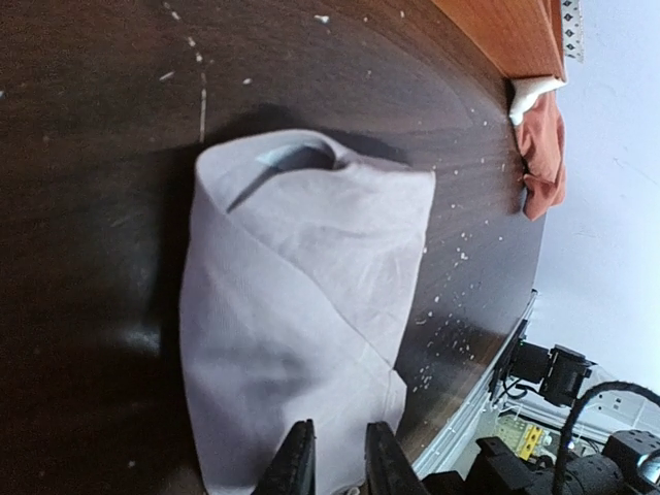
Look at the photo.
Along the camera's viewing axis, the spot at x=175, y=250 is 7.2 centimeters out.
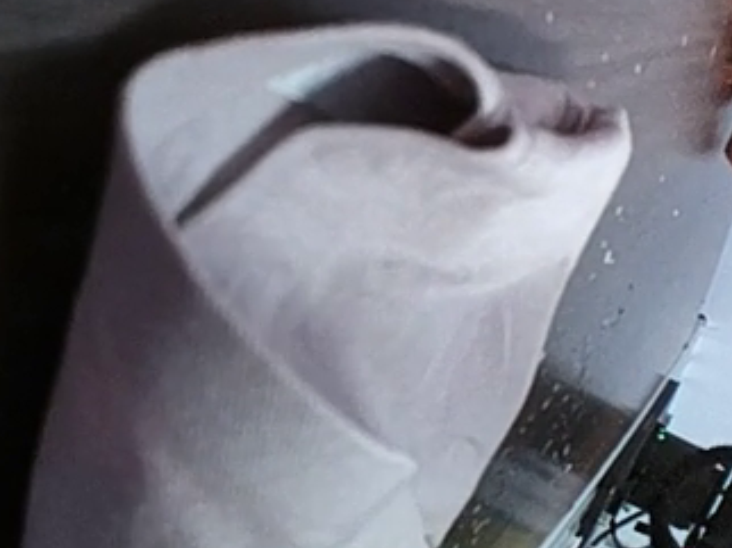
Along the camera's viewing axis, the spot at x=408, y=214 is 8.5 centimeters out.
